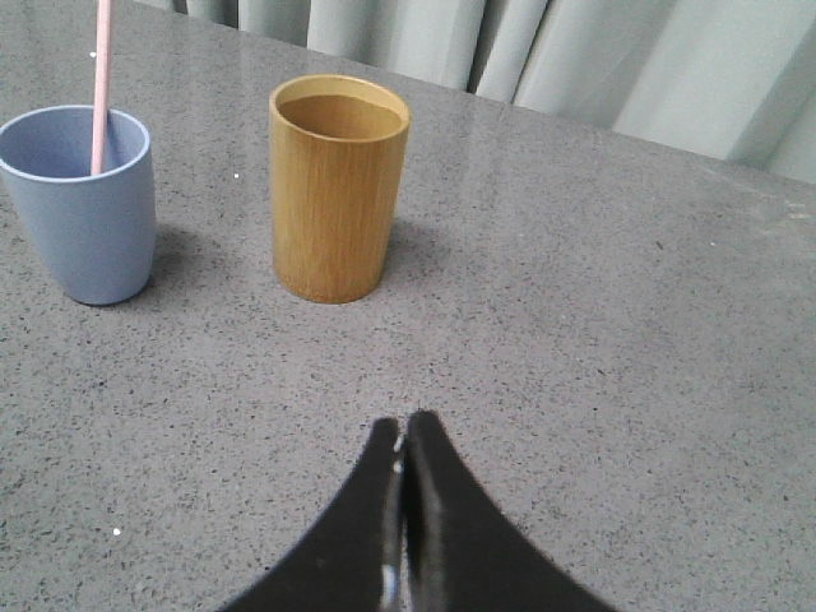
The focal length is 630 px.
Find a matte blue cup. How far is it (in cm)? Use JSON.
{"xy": [89, 223], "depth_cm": 34.3}
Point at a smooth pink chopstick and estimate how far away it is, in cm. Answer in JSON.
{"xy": [103, 109], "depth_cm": 36.1}
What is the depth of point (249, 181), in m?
0.519
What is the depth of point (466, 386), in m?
0.397
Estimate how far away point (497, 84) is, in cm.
68.6
